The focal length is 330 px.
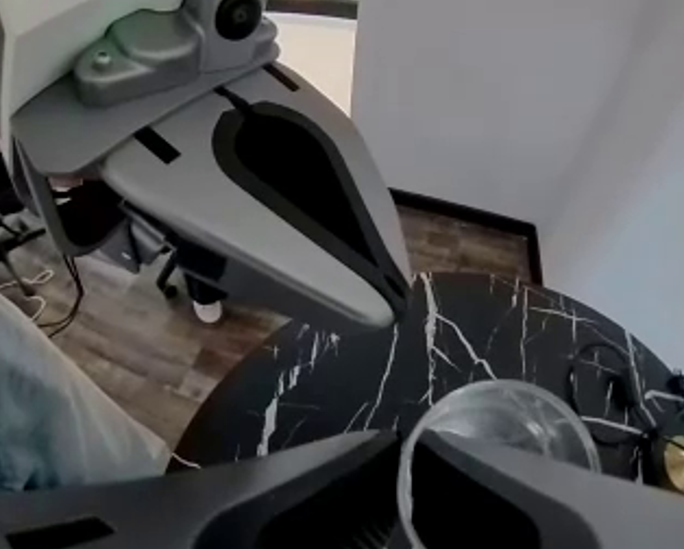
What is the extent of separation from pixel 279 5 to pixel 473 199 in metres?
1.408

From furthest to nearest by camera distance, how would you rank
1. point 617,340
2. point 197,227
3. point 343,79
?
point 343,79 → point 617,340 → point 197,227

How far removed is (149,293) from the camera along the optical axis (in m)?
1.430

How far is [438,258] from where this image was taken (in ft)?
4.862

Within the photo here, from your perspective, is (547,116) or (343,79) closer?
(547,116)

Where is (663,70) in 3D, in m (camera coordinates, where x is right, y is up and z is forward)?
(1.002, 0.683, 0.651)

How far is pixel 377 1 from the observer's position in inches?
45.10

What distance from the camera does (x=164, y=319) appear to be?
1360 millimetres

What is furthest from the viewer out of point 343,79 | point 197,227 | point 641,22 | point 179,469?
point 343,79

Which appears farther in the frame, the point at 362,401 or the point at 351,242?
the point at 362,401

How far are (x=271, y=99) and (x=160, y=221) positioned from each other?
0.062 meters

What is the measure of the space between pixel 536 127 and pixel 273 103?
156.1 centimetres

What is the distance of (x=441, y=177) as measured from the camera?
1.597 metres

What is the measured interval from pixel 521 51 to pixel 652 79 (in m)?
0.535

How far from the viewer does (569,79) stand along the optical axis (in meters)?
1.052

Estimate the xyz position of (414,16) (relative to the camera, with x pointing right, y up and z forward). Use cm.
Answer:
(25.7, 107.2, 113.7)

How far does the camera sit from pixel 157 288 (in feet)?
4.734

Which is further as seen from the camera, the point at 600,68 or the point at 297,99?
the point at 600,68

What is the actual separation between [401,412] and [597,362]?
32.5 cm

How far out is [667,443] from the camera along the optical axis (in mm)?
298

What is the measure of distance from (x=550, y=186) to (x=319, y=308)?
5.639ft

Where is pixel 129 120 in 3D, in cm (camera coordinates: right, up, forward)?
(-6.3, 4.3, 8.6)

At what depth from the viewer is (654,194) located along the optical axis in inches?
26.22
